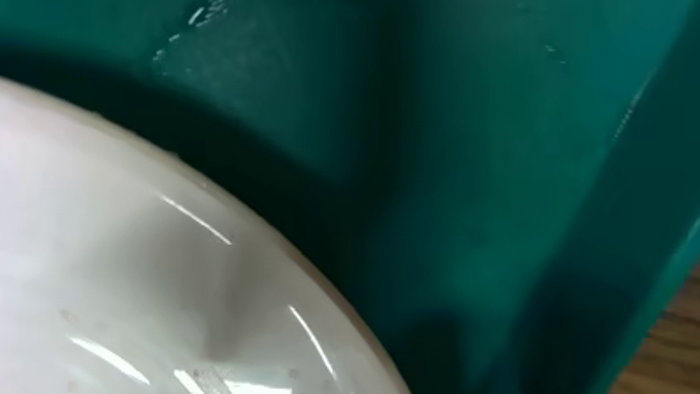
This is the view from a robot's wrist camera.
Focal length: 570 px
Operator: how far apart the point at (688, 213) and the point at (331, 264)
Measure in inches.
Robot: 2.3in
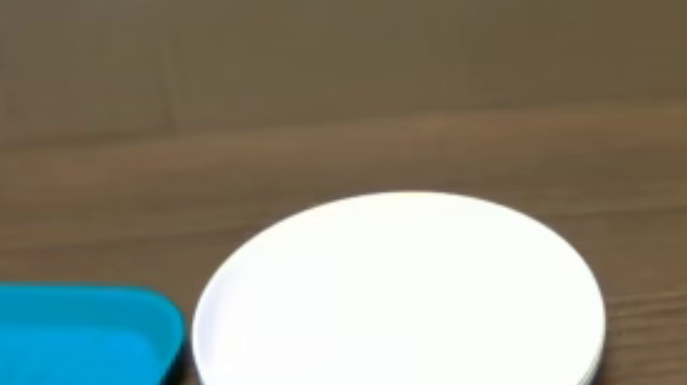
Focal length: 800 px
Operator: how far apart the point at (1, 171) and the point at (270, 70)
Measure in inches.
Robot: 8.5in
